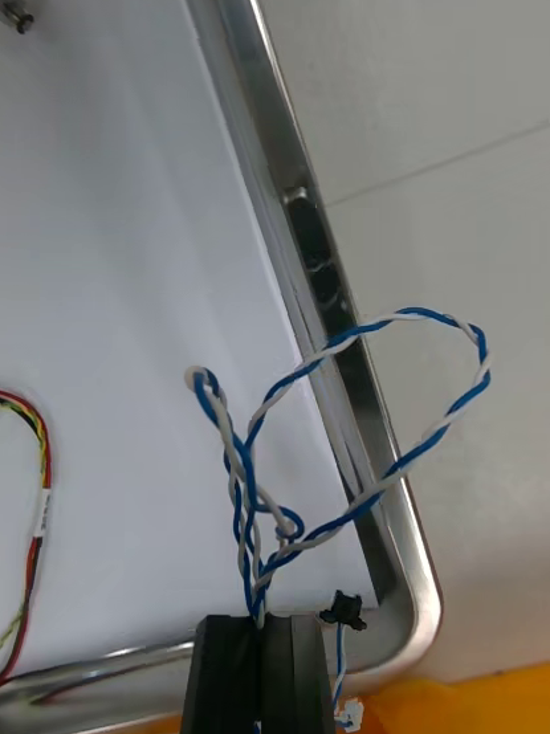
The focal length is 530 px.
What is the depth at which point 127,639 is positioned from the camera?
0.24m

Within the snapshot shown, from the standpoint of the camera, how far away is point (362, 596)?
22.4cm

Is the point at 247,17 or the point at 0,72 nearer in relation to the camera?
the point at 247,17

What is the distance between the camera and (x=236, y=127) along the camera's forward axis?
0.581 ft

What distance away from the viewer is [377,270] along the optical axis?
194 millimetres

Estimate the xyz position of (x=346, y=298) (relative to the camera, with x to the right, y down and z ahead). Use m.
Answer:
(0.022, -0.021, 0.166)

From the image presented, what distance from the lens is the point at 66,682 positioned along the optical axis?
243mm

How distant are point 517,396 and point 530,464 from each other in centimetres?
3.1

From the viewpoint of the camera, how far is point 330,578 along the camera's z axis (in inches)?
8.83

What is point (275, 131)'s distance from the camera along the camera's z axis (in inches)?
6.04

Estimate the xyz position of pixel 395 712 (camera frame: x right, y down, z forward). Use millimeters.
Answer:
(55, 158, 235)

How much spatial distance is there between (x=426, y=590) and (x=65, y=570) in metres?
0.16

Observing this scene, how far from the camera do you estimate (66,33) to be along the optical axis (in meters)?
0.17

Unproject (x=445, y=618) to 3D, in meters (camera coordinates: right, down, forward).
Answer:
(0.078, 0.114, 0.236)

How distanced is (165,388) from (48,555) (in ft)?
0.32

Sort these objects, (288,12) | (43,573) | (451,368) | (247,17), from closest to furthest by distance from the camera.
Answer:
1. (247,17)
2. (288,12)
3. (451,368)
4. (43,573)

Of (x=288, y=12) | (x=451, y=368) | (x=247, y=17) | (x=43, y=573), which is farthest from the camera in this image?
(x=43, y=573)

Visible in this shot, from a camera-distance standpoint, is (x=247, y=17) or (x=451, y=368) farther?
(x=451, y=368)

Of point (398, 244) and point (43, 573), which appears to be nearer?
point (398, 244)

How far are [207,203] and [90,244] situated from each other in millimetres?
46

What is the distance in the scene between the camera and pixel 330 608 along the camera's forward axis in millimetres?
222

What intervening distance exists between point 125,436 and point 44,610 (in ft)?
0.33

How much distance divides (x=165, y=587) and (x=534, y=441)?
0.17 meters
